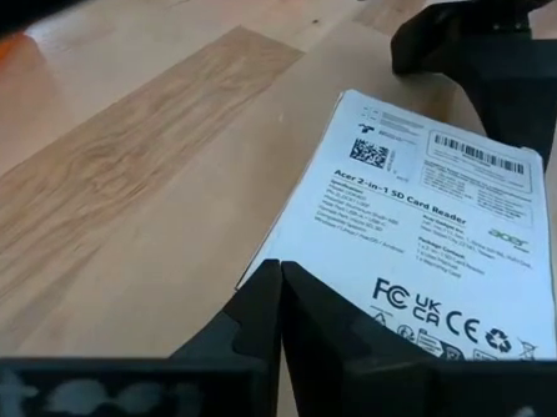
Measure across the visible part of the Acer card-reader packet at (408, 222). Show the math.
Real size ≈ 9.9 cm
Edges: (301, 181), (551, 279)
Apparent size = √((551 - 301)² + (279 - 181)²) = 269 px
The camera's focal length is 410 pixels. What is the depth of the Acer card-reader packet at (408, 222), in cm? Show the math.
Distance = focal length · real size / apparent size = 410 · 9.9 / 269 = 15.1 cm
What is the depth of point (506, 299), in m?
0.138
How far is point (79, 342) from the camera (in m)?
0.106
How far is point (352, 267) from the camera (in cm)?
13.2
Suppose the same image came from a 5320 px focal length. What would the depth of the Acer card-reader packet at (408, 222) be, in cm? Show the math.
Distance = focal length · real size / apparent size = 5320 · 9.9 / 269 = 195.8 cm
